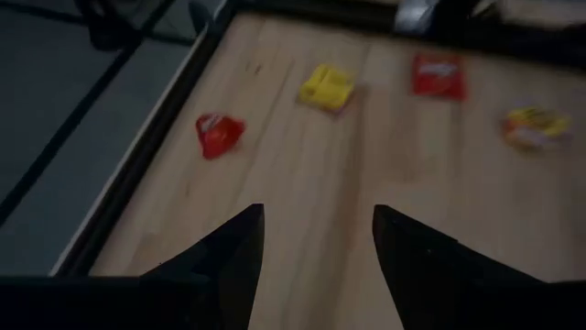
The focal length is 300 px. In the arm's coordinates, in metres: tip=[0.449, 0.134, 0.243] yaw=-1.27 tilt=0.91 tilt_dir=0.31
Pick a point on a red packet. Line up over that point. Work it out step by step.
Red packet: pixel (218, 133)
Where the gripper would land: (308, 307)
Error right in the image ≈ -0.115 m
Error up in the image ≈ 0.207 m
Image right, in the arm's axes = (cos(yaw), sin(yaw)) = (cos(-1.27), sin(-1.27)) = (0.296, -0.955)
Image up, in the arm's axes = (-sin(yaw), cos(yaw)) = (0.955, 0.296)
Move = error right × image right + error up × image up = -0.115 × (0.296, -0.955) + 0.207 × (0.955, 0.296) = (0.164, 0.171) m
Target = tip + move = (0.449, 0.134) + (0.164, 0.171) = (0.613, 0.305) m
Distance to move = √(0.164² + 0.171²) = 0.237 m
Already lined up (within 0.02 m)? 0.237 ≥ 0.02, so no
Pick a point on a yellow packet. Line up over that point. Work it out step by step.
Yellow packet: pixel (327, 87)
Where the gripper would land: (308, 307)
Error right in the image ≈ 0.036 m
Error up in the image ≈ 0.294 m
Image right, in the arm's axes = (cos(yaw), sin(yaw)) = (cos(-1.27), sin(-1.27)) = (0.296, -0.955)
Image up, in the arm's axes = (-sin(yaw), cos(yaw)) = (0.955, 0.296)
Move = error right × image right + error up × image up = 0.036 × (0.296, -0.955) + 0.294 × (0.955, 0.296) = (0.291, 0.053) m
Target = tip + move = (0.449, 0.134) + (0.291, 0.053) = (0.740, 0.187) m
Distance to move = √(0.291² + 0.053²) = 0.296 m
Already lined up (within 0.02 m)? 0.296 ≥ 0.02, so no
